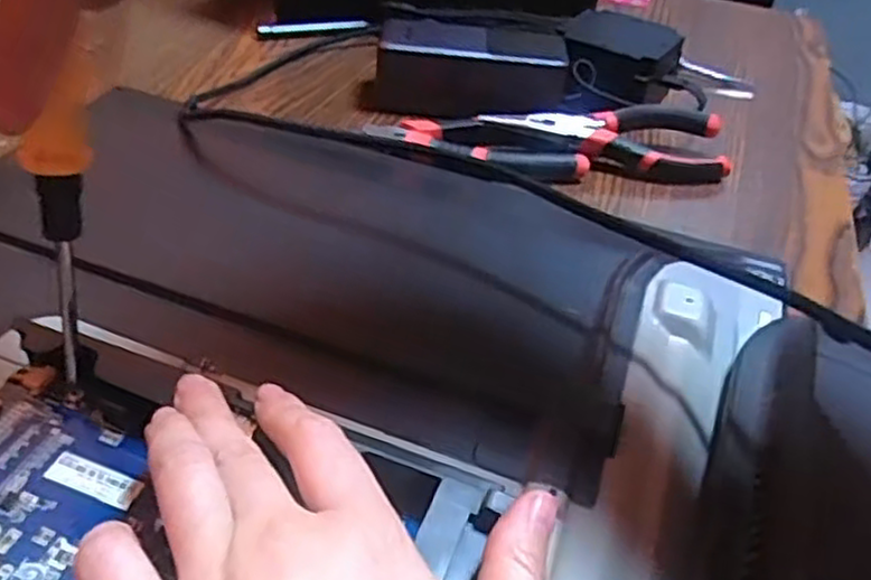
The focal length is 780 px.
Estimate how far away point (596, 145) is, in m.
0.485
